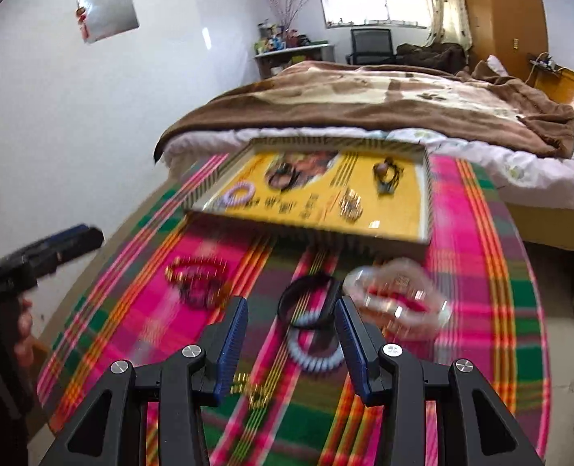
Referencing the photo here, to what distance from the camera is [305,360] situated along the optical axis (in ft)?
0.59

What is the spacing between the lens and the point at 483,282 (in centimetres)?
19.2

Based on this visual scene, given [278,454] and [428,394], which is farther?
[278,454]

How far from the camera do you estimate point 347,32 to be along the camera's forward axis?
195.8 centimetres

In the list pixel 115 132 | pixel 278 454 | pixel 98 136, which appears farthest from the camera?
pixel 115 132

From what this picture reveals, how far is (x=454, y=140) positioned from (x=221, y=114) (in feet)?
2.50

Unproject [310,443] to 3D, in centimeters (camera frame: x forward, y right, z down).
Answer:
(13.2, 1.7, 15.1)

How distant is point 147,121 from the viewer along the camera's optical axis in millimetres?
1296

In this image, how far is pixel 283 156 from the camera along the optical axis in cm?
45.2

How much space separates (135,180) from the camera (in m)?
1.31

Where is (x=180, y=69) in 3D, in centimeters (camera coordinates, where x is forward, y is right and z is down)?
(139.4, -76.5, -117.8)

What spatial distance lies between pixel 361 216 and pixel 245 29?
264.7cm

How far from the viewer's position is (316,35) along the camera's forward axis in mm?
2083

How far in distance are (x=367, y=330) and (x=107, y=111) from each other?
1570 mm

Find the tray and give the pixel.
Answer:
(426, 195)

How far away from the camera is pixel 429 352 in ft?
0.54

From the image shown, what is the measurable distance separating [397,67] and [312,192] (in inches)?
67.23

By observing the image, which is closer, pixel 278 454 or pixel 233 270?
pixel 278 454
